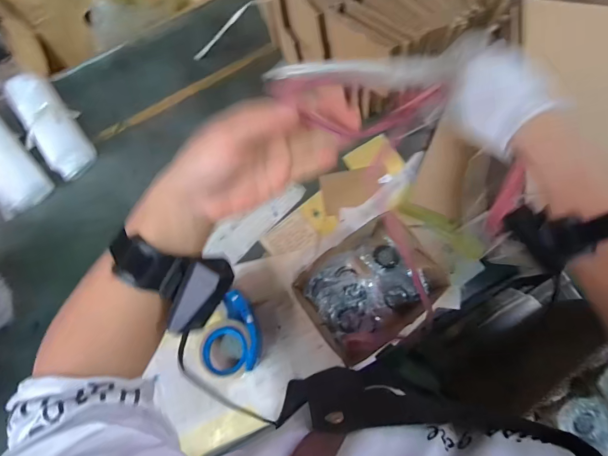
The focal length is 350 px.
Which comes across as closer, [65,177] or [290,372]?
[290,372]

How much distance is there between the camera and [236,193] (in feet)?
0.962

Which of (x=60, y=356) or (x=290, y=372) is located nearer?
(x=60, y=356)

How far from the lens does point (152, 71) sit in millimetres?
854

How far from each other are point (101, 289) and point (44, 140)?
554mm

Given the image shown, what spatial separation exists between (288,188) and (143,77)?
1.570ft

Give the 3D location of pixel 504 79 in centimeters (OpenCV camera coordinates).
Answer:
(17.1, -12.6, 28.9)

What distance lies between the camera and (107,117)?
0.848m

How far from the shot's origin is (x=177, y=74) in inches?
34.69

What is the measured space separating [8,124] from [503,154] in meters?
0.901

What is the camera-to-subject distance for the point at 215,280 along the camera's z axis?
0.277 m

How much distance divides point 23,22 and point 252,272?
1034mm

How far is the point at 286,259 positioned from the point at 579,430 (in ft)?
2.033

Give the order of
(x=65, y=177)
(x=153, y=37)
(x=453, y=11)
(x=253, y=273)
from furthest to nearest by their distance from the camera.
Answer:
(x=153, y=37), (x=65, y=177), (x=253, y=273), (x=453, y=11)

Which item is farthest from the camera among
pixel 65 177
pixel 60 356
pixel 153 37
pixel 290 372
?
pixel 153 37

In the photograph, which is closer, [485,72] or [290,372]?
[485,72]

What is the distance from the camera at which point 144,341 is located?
33.7 cm

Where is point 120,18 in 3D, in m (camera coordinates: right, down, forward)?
(-0.583, -0.669, 1.152)

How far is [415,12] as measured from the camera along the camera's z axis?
0.469 meters

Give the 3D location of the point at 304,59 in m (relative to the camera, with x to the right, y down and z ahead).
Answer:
(0.004, -0.309, 0.643)

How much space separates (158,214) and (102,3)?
1181mm

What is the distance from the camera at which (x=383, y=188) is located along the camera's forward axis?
654 millimetres

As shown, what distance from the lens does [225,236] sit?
2.175ft
